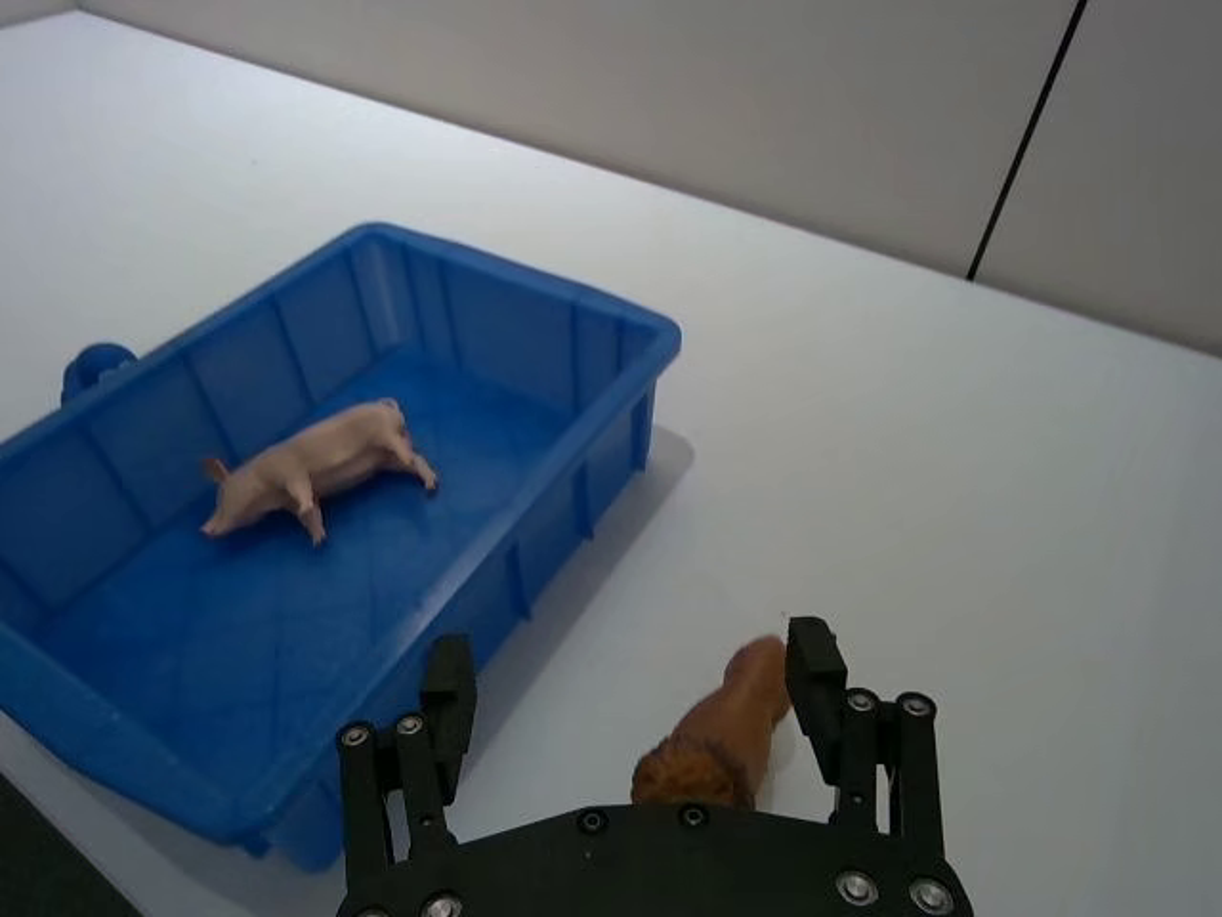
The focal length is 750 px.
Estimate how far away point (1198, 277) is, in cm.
40.5
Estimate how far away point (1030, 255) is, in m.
0.45
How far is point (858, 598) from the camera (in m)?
0.30
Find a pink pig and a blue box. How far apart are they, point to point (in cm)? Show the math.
Pink pig: pixel (363, 440), depth: about 32.3 cm
Blue box: pixel (193, 669), depth: about 27.9 cm
Gap in the image plane: about 10.0 cm
Depth gap = 32.3 - 27.9 = 4.4 cm
Distance = sqrt(gap in the image plane^2 + depth gap^2) = sqrt(10.0^2 + 4.4^2) = 10.9 cm
